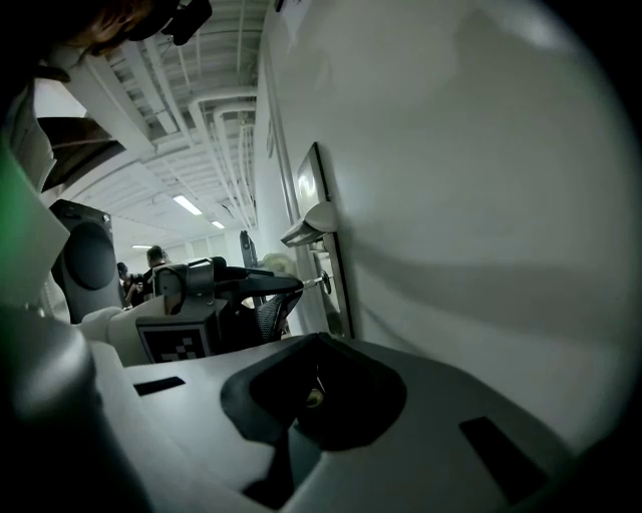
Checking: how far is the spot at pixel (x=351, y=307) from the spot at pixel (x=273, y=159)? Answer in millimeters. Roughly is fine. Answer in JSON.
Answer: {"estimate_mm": 656}
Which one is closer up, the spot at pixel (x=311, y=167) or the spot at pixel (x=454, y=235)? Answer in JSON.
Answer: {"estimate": "spot at pixel (x=454, y=235)"}
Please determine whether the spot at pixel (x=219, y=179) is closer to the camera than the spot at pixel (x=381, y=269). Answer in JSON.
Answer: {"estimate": false}
